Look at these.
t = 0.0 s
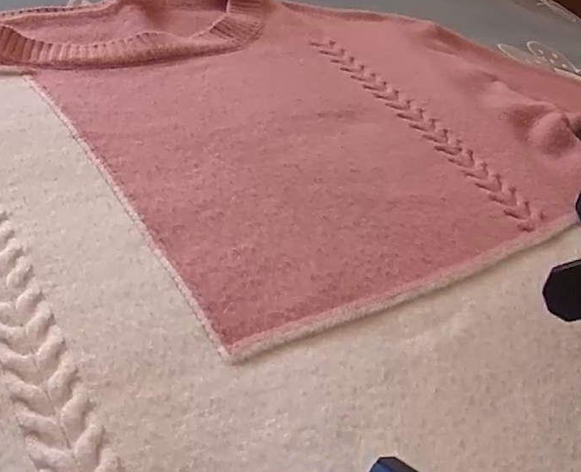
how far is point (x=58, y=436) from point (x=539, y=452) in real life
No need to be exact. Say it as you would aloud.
one hundred forty-eight millimetres
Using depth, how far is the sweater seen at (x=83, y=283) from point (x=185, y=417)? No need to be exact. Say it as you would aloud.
fifty-eight millimetres
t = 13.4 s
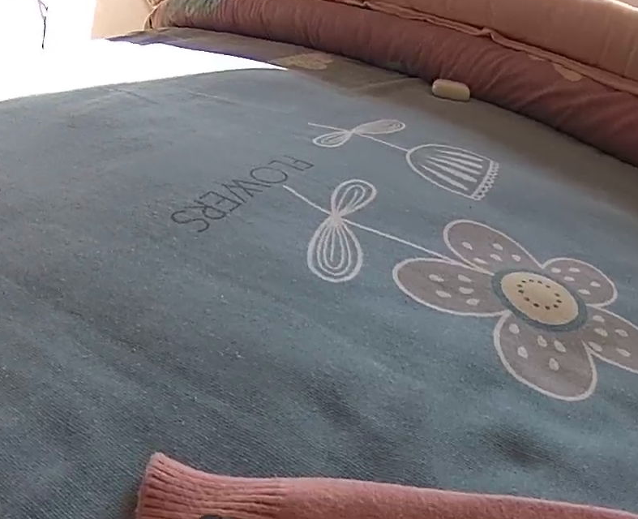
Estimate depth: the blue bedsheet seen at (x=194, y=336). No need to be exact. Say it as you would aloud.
two hundred eighty-four millimetres
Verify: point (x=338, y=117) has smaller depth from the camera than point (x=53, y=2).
yes
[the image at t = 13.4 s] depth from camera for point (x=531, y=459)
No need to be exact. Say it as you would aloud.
two hundred forty-four millimetres
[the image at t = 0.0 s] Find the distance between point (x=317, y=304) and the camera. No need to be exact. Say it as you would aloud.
two hundred ten millimetres
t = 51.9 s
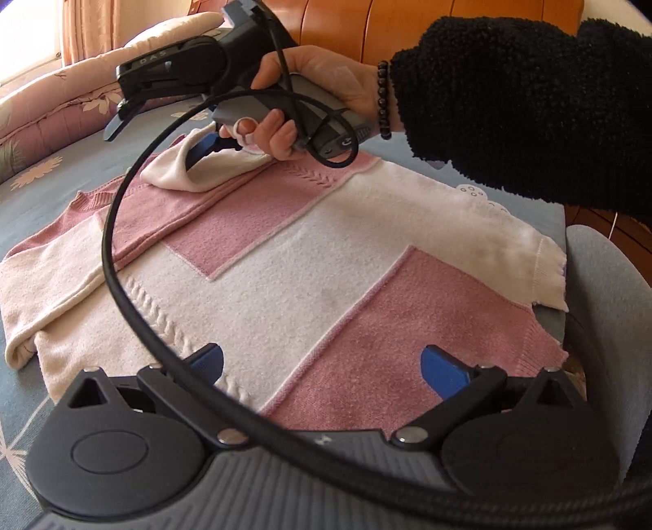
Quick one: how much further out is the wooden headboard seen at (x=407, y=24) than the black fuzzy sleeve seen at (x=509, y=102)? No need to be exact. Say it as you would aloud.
four hundred ninety-four millimetres
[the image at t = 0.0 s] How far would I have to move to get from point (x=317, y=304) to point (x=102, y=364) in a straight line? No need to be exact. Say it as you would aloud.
seventy-five millimetres
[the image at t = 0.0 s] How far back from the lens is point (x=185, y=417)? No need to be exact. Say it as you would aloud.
one hundred sixty-two millimetres
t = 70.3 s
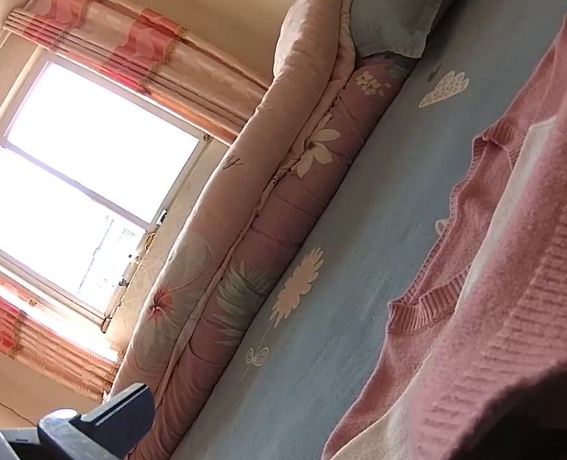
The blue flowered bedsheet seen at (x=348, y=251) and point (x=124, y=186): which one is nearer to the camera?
the blue flowered bedsheet seen at (x=348, y=251)
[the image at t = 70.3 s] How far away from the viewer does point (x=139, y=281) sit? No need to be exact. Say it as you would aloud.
two thousand three hundred seventy-nine millimetres
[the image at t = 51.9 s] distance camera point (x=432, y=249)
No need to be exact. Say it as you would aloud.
two hundred sixty millimetres
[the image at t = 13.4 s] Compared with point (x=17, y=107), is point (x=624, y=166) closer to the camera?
no
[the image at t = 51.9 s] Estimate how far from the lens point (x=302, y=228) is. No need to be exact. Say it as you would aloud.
two hundred sixty-seven millimetres
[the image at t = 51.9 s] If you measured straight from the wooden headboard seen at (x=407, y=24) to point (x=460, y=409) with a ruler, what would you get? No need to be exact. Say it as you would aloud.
nine hundred eighty-four millimetres
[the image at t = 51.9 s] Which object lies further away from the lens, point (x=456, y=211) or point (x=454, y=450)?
point (x=456, y=211)
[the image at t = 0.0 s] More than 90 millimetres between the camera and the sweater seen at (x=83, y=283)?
yes
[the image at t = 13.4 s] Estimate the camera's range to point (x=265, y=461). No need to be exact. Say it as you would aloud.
two hundred twenty-seven millimetres
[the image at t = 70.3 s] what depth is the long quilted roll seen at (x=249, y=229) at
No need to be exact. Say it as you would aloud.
eight hundred forty-three millimetres
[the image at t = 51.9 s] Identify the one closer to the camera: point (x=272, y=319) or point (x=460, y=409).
point (x=460, y=409)
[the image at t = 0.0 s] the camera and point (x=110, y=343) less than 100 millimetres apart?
no
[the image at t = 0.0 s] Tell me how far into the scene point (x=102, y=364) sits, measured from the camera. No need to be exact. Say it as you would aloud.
one hundred sixty-eight millimetres
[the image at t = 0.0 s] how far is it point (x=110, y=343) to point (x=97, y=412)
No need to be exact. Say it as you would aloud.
twenty-five millimetres
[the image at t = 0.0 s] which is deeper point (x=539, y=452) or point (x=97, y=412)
point (x=539, y=452)
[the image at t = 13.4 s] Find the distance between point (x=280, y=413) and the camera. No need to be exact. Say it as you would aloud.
two hundred forty-eight millimetres
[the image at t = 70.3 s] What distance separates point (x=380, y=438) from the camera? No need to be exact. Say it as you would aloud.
two hundred fifty-eight millimetres
